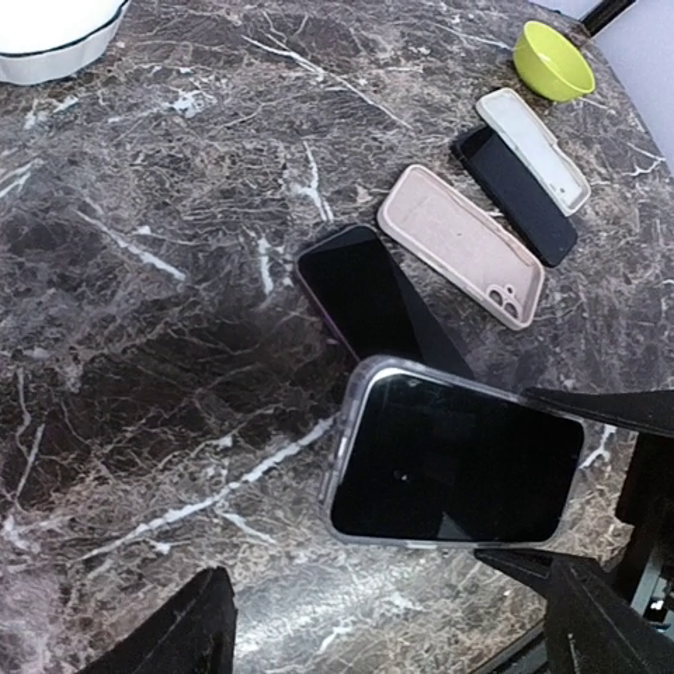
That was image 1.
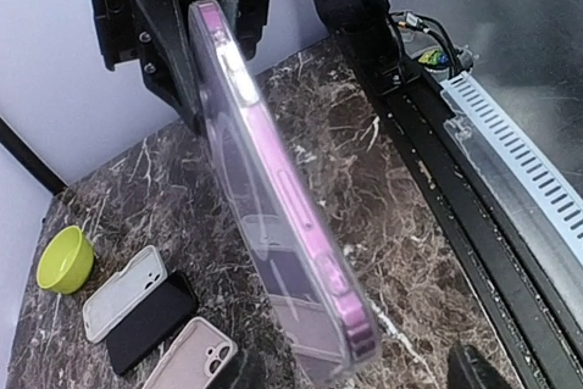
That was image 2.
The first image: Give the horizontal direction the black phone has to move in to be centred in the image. left
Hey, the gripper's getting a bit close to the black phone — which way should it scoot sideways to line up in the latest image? left
